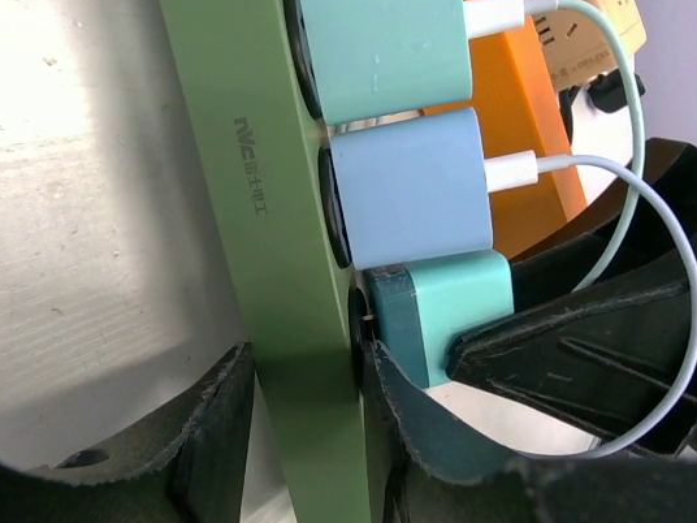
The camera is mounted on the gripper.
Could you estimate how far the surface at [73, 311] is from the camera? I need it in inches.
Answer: 5.1
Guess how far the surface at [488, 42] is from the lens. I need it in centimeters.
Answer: 20.6
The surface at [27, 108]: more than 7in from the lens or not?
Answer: nope
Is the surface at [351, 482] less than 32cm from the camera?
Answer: yep
